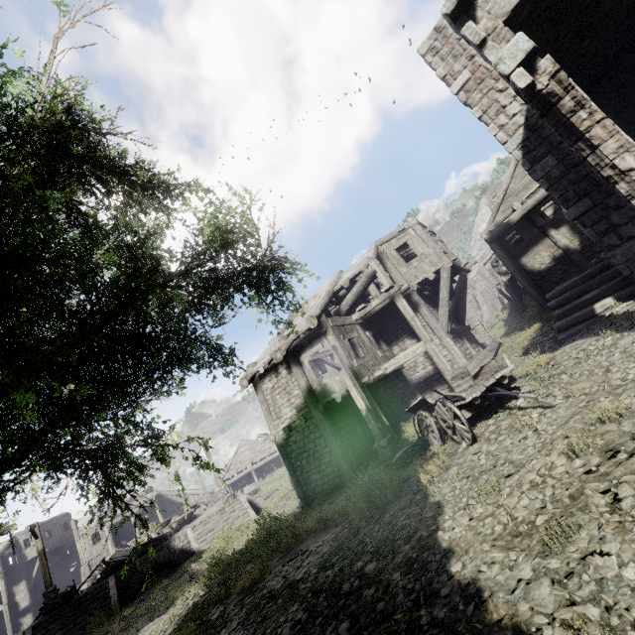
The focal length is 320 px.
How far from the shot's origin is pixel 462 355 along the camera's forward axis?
47.9ft

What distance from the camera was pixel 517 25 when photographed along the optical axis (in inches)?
211

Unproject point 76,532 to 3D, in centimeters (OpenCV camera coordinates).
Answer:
(-1987, 1774, 2622)

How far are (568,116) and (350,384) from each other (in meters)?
8.66

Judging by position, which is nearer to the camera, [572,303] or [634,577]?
[634,577]

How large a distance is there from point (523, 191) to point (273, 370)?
18.7m

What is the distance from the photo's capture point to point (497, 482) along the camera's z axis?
4.89 meters

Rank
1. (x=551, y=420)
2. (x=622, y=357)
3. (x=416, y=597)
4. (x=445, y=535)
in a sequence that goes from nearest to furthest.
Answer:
1. (x=416, y=597)
2. (x=445, y=535)
3. (x=551, y=420)
4. (x=622, y=357)

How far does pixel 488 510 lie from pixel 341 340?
29.9ft

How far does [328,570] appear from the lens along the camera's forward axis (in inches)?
234

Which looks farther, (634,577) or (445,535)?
(445,535)

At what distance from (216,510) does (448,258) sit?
71.2 ft

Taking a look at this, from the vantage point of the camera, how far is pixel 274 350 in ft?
44.3

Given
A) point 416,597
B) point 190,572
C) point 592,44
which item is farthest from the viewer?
point 190,572

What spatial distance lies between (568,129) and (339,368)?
8.42 meters

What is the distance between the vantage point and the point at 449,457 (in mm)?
7305

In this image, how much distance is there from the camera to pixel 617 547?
277cm

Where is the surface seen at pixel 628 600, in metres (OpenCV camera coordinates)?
(2.32, 2.11, 2.36)

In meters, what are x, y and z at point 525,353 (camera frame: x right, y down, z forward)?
(8.10, 1.41, 12.37)

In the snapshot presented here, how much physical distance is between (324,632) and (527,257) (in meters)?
21.6

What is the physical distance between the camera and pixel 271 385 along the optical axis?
1466 cm

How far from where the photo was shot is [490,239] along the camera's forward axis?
18.9 meters

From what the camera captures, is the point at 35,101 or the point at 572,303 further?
the point at 572,303
